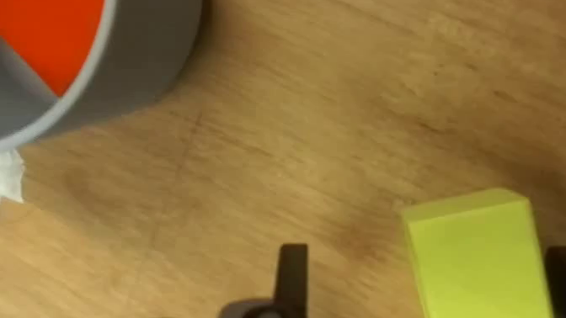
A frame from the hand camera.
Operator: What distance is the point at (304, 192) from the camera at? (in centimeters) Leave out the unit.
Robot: 18.2
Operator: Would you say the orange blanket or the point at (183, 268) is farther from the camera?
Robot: no orange blanket visible
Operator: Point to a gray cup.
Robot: (154, 11)
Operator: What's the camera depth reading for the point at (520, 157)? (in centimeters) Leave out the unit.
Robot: 16.3
